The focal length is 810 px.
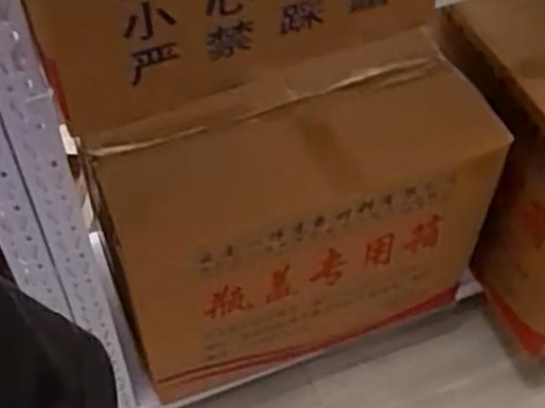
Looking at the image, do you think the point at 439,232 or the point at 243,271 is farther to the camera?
the point at 439,232

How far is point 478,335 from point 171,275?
80.9cm

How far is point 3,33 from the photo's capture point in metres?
0.715

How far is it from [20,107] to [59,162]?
0.296 feet

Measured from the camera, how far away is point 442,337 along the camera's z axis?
5.559 feet

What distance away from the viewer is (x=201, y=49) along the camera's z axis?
0.737 meters

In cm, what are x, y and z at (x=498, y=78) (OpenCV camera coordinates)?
(35.7, -19.8, 131.4)

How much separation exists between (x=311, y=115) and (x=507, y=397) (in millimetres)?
762

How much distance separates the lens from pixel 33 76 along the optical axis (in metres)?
0.768

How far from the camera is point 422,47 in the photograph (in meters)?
1.299

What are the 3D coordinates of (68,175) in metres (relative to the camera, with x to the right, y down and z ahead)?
(-0.225, -0.031, 0.881)

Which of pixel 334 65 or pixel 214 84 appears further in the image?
pixel 334 65

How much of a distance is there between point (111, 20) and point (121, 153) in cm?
53.6

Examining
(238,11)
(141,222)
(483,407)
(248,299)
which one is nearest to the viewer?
(238,11)

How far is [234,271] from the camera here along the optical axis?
1148 mm

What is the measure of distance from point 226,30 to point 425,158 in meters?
0.530

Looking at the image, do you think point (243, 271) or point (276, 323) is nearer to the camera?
point (243, 271)

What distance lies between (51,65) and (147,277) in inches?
19.98

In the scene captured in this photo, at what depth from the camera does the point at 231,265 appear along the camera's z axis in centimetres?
113.7

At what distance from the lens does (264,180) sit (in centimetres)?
114.8

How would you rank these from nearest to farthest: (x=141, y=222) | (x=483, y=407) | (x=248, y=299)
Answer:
(x=141, y=222), (x=248, y=299), (x=483, y=407)

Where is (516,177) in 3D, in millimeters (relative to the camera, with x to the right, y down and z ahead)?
(401, -44, 1367)

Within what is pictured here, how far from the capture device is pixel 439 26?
54.13 inches
